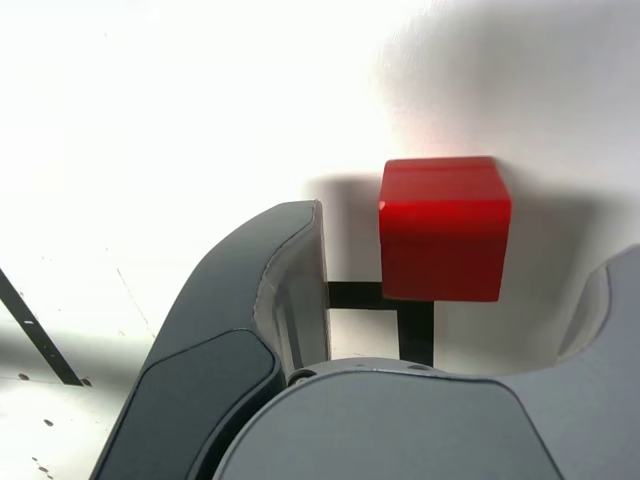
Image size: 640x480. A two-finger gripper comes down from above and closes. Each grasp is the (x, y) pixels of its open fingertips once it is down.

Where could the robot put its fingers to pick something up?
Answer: [[358, 214], [523, 212]]

